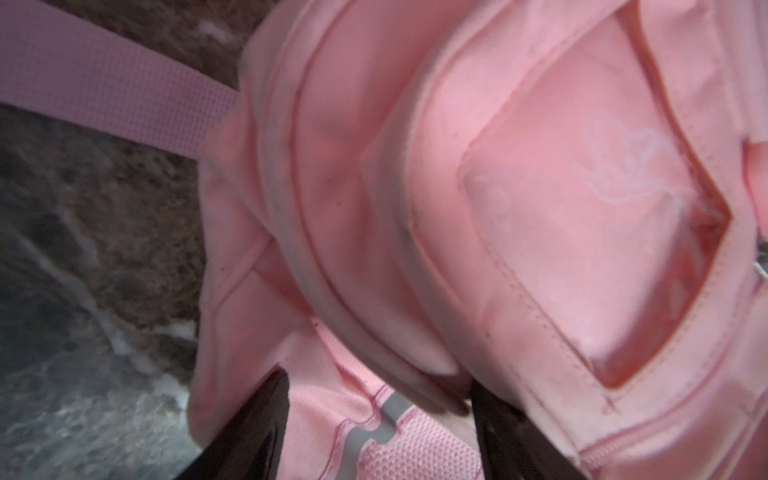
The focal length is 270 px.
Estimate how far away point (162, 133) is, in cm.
8.4
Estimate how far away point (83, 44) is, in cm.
7.4
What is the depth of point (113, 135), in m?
0.079
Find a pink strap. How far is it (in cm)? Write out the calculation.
Pixel: (76, 74)
Opposite edges: (94, 128), (121, 37)
Apparent size = sqrt((121 - 94)^2 + (128 - 37)^2) = 95 px
True size ≈ 2.6 cm
Depth = focal length * true size / apparent size = 270 * 2.6 / 95 = 7.4 cm
